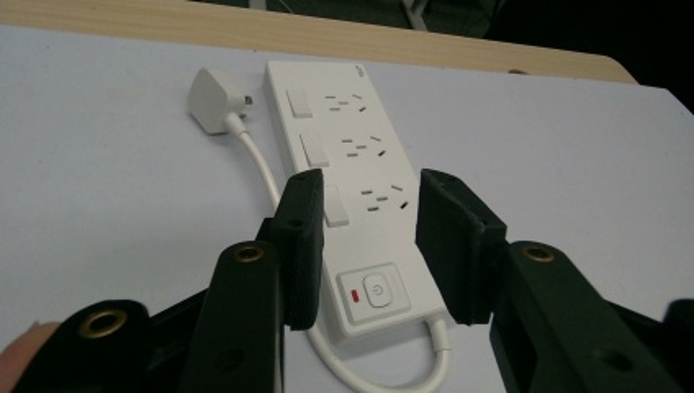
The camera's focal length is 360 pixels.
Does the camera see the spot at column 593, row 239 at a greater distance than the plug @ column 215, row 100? Yep
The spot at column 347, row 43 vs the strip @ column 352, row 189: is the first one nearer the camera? Nope
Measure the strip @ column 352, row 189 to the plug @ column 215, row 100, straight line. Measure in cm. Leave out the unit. 11.1
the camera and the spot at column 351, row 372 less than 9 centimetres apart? Nope
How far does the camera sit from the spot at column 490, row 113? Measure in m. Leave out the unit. 0.363
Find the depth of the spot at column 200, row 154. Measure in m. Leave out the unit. 0.244
